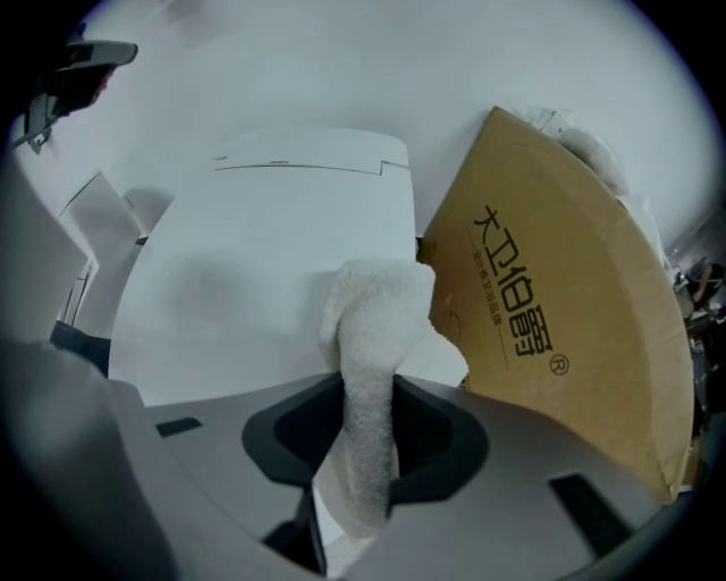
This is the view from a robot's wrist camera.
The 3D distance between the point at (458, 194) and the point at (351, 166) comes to 39.5 centimetres.
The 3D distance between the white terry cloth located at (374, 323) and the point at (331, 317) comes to 3.0 centimetres.
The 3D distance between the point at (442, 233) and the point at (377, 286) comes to 54.2 centimetres.
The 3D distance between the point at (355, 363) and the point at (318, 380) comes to 2.4 centimetres.
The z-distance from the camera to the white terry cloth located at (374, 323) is 10.7 centimetres.
